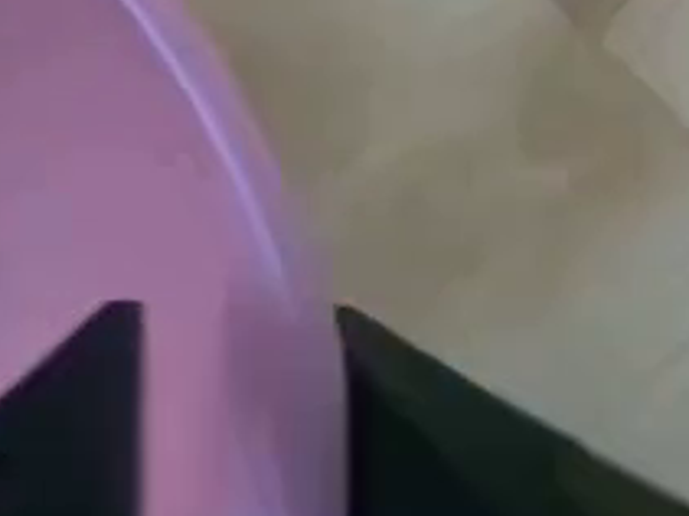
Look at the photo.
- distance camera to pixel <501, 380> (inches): 7
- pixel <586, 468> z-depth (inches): 3
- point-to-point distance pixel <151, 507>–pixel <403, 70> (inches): 3
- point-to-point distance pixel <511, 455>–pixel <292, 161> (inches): 3
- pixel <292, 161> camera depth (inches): 6
